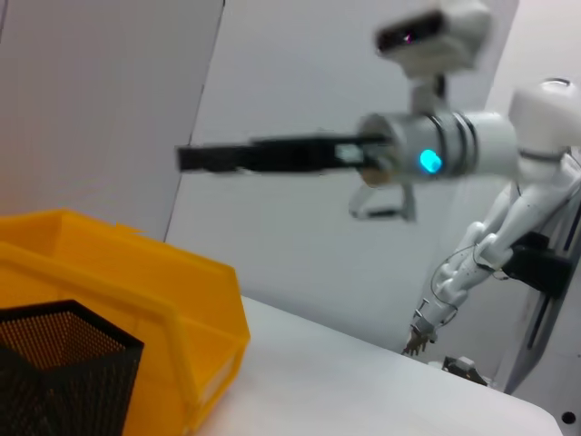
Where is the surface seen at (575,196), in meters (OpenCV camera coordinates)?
(0.993, -0.081, 1.908)

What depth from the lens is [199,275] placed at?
518 mm

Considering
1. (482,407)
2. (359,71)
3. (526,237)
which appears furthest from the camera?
(526,237)

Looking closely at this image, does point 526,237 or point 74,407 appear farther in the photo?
point 526,237

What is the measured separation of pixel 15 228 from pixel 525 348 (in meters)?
1.87

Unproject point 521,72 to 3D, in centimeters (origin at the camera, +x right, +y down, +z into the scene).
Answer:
(102.1, -63.8, 240.4)

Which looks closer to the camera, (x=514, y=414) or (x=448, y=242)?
(x=514, y=414)

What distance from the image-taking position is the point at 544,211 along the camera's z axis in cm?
178.7

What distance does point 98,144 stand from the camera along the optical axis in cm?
62.8

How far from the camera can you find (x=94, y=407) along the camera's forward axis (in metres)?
0.32

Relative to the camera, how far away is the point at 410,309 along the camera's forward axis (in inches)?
32.60

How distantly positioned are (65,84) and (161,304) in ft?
0.92

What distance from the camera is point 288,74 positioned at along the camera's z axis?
81.9cm

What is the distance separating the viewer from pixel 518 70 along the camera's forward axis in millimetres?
2405

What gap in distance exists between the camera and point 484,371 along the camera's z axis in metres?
2.61

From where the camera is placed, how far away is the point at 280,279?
0.85m

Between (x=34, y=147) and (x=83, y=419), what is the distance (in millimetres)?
308

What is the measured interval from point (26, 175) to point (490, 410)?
58.5 centimetres

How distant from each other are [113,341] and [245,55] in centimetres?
57.5

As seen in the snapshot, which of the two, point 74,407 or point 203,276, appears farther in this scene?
point 203,276

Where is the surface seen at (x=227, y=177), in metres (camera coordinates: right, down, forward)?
(-0.087, -0.066, 0.847)

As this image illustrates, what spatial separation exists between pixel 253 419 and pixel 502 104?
227.8 cm

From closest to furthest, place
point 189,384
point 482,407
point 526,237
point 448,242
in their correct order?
point 189,384 < point 482,407 < point 526,237 < point 448,242
